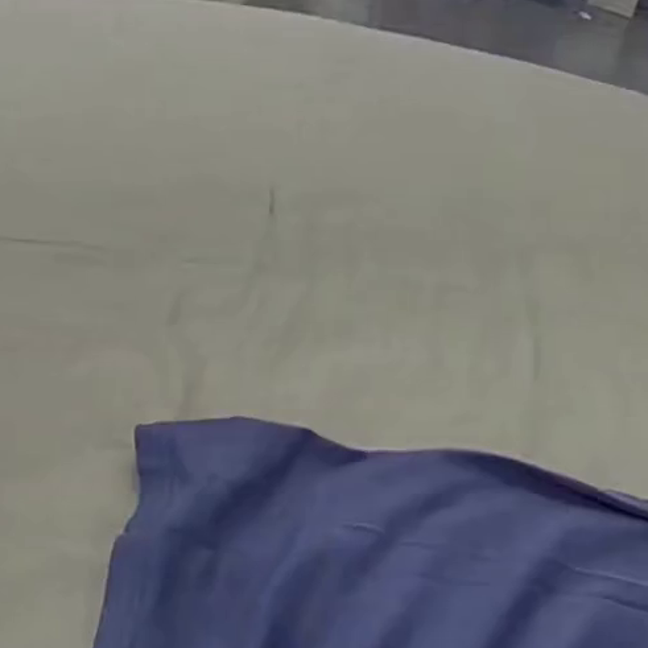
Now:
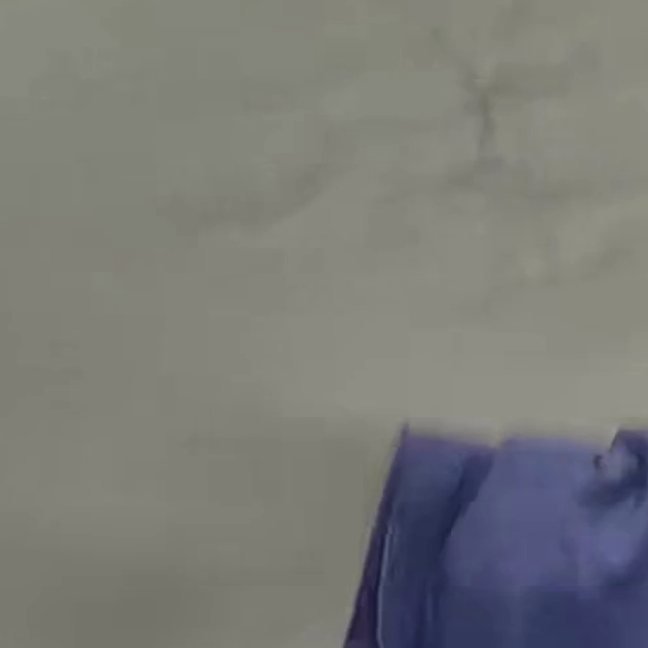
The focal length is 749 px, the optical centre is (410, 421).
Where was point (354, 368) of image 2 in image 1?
out of view
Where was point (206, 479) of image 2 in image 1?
out of view
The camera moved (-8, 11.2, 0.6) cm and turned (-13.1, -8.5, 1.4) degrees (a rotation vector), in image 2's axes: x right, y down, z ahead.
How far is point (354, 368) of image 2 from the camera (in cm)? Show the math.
Match in image 1: out of view, so can't triangulate
Estimated depth ≈ 24.9 cm
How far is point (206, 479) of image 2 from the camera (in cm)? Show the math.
Match in image 1: out of view, so can't triangulate
Estimated depth ≈ 22.6 cm
